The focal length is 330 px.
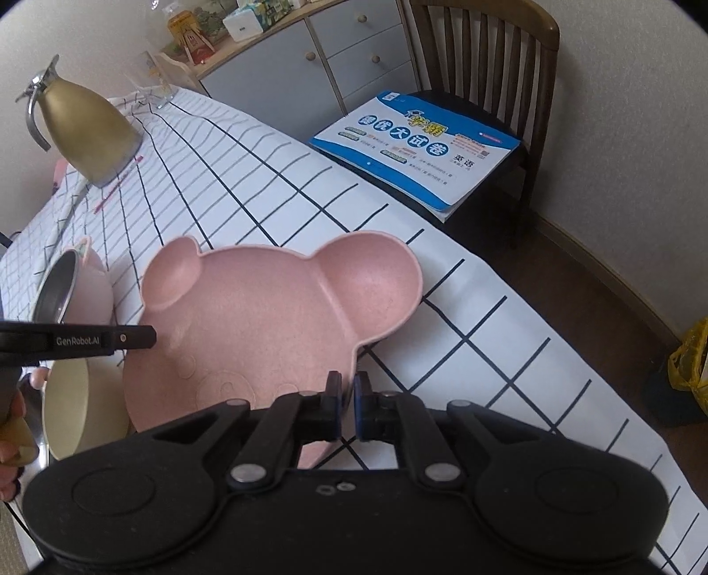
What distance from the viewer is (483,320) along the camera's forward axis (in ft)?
0.604

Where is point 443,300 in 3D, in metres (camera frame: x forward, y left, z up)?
(0.197, -0.058, 0.001)

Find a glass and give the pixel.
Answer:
[155,84]

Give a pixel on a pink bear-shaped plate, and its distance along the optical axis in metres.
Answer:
[248, 331], 0.193 metres

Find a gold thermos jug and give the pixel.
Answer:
(88,128)

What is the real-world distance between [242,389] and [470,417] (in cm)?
14.2

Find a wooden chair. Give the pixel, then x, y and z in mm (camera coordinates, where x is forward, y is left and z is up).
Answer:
(486, 66), at (589, -334, 567)

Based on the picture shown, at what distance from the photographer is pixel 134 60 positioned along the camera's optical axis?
1.799ft

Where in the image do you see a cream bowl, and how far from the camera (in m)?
(79, 411), 0.197 m

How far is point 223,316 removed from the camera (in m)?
0.199

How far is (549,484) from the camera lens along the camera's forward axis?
4.7cm

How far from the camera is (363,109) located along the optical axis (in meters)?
0.759

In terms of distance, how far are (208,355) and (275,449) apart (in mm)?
149

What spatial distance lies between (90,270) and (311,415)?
0.308 metres

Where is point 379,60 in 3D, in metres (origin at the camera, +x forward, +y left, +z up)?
(0.730, -0.088, 0.668)

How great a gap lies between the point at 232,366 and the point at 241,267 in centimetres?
6.2

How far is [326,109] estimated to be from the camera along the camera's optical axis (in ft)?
2.478

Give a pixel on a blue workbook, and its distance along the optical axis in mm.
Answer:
[416,150], 645 mm

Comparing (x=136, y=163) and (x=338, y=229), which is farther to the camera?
(x=136, y=163)

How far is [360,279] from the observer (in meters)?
0.177

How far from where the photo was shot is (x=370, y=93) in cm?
79.4

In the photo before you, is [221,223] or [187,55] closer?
[221,223]

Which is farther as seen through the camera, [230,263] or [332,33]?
[332,33]
